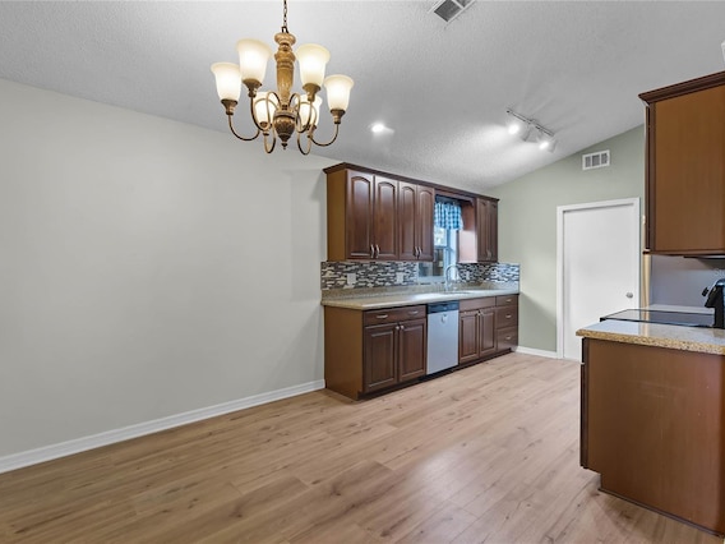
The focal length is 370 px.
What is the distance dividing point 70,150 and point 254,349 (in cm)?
204

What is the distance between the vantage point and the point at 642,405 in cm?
195

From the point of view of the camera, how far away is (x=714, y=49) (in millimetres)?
2923

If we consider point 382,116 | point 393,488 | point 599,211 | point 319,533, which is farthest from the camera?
point 599,211

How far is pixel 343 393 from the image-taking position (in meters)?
3.65

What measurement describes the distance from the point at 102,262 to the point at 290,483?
1980 millimetres

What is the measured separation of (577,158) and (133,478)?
18.6 feet

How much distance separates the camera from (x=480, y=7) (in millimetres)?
2290

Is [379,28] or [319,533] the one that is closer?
[319,533]

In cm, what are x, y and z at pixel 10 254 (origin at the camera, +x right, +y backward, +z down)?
(-221, -226, -11)

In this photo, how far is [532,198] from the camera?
5319mm

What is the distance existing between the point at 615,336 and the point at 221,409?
2926mm

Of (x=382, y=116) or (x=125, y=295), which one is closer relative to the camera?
(x=125, y=295)

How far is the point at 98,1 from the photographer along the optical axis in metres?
1.88

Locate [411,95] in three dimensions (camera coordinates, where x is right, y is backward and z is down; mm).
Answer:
(405, -3110, -1477)

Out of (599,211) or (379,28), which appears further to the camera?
(599,211)

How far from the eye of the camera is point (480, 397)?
3580 millimetres

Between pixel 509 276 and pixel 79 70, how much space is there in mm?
5376

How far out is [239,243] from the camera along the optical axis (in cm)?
325

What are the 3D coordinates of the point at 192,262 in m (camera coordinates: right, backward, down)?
(-1.40, -2.98, -0.08)

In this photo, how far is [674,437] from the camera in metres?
1.86

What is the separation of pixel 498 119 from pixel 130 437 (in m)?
4.27

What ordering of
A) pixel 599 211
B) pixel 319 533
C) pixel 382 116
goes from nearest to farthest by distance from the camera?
pixel 319 533 < pixel 382 116 < pixel 599 211
